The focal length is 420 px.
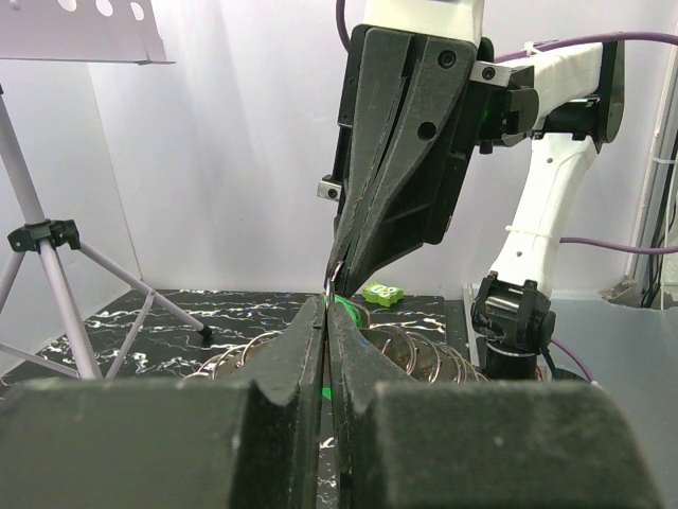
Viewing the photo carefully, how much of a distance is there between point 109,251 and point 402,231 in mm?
868

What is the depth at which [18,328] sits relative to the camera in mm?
714

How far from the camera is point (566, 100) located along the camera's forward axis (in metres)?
0.422

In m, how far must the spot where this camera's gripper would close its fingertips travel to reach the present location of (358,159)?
0.073

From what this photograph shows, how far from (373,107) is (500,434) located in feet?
0.583

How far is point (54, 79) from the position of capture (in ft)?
2.489

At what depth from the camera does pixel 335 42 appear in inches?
26.94

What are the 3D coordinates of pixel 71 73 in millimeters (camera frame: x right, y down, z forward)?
(-503, -356, 793)

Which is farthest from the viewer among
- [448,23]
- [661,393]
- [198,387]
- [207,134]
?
[207,134]

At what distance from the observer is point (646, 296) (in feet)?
2.319

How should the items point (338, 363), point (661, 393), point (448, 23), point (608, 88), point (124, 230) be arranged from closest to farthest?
point (338, 363) → point (448, 23) → point (608, 88) → point (661, 393) → point (124, 230)

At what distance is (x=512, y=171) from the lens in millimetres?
716

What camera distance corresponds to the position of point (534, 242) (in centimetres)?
48.7

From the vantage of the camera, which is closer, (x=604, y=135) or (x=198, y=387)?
(x=198, y=387)

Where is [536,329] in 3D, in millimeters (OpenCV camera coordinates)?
(237, 82, 475)

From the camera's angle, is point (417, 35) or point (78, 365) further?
point (78, 365)

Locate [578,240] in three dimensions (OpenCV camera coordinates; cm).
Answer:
(42.8, -3.1, 71.1)

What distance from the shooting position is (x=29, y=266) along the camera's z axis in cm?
72.7

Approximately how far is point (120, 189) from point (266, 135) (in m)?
0.385

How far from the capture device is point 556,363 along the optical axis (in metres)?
0.589

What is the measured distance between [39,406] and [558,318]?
784 mm

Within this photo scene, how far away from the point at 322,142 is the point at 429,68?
598 millimetres

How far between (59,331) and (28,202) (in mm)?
438

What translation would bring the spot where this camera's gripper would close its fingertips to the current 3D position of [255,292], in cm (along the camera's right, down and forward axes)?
(-15.9, 5.5, 73.8)

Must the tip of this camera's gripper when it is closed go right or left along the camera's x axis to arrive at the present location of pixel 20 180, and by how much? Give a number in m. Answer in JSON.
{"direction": "left", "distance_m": 0.334}

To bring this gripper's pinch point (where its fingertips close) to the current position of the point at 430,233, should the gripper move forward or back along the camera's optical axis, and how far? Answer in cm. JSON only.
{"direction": "forward", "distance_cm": 7.6}
